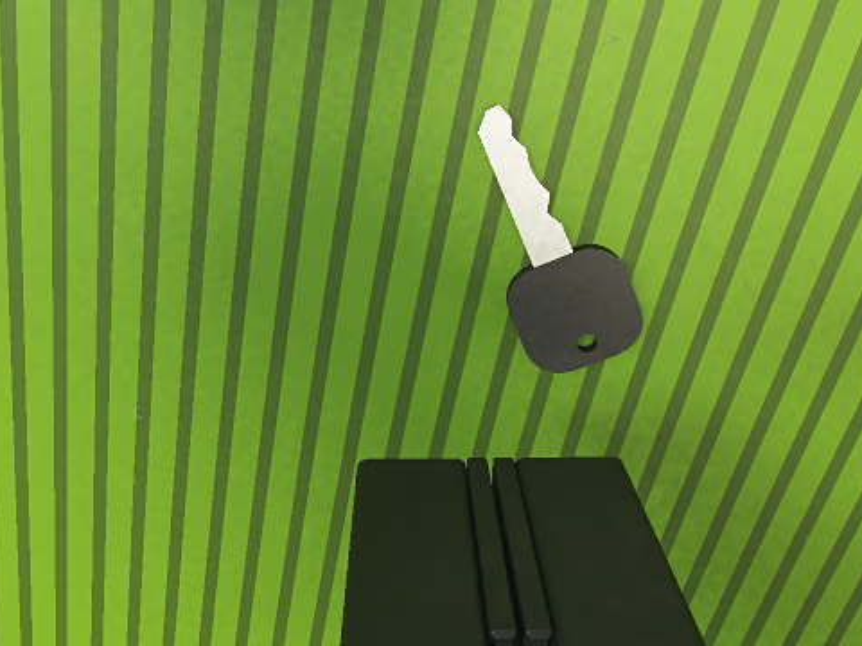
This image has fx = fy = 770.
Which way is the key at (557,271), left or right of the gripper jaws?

Right, judging by the image.

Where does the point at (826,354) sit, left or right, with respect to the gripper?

Going by the photo, right.

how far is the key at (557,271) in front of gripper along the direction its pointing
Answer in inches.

It's 2.5 inches.

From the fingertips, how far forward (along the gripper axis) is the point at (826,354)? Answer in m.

Approximately 0.064 metres.

